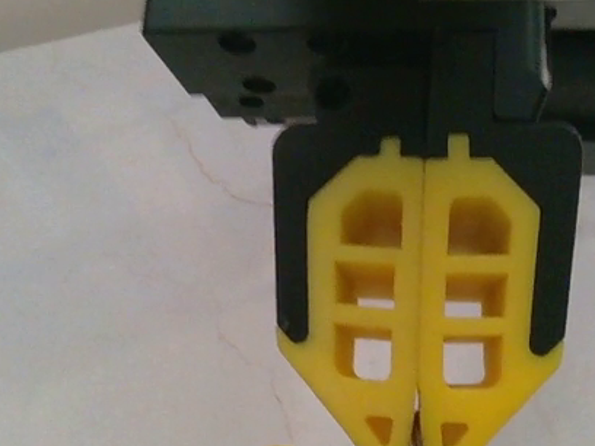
Prompt: Say the depth of the spot at 584,296.
A. 493 millimeters
B. 308 millimeters
C. 193 millimeters
Response: B

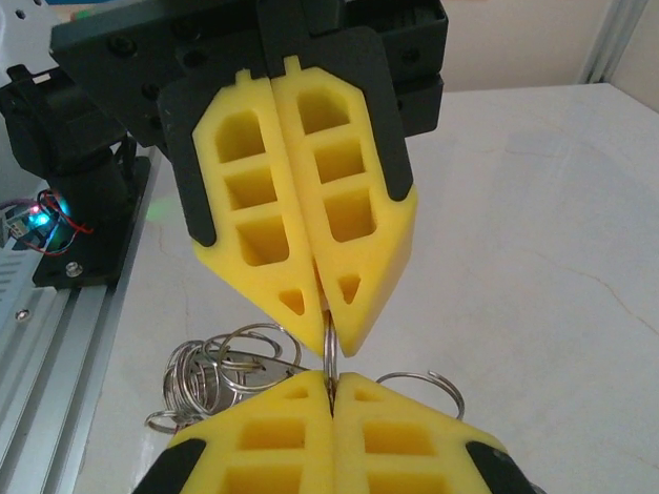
Prompt: Say the depth of the spot at 580,186.
A. 463 millimeters
B. 108 millimeters
C. 957 millimeters
D. 224 millimeters
Response: A

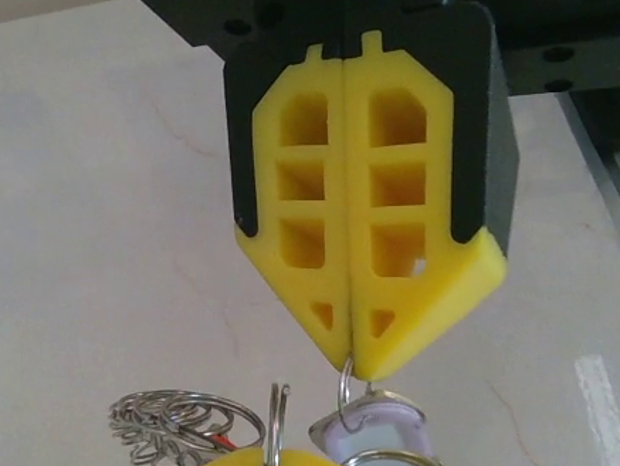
Prompt: Say the depth of the spot at 580,309.
A. 495 millimeters
B. 305 millimeters
Response: B

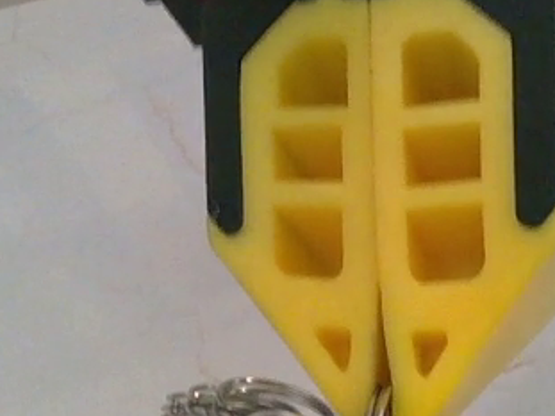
Prompt: Say the depth of the spot at 129,140.
A. 485 millimeters
B. 959 millimeters
Response: A

